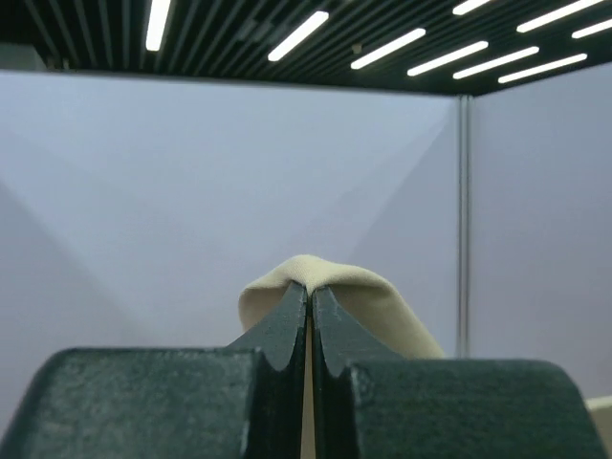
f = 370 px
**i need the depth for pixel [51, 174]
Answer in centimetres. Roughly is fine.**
Looks like 69 cm.

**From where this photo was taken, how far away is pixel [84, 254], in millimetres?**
Close to 721 mm.

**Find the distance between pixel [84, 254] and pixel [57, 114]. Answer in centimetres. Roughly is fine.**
It comes to 27 cm.

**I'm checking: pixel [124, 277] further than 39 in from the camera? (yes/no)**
no

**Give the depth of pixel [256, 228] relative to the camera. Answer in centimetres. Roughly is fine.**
Roughly 86 cm from the viewpoint.

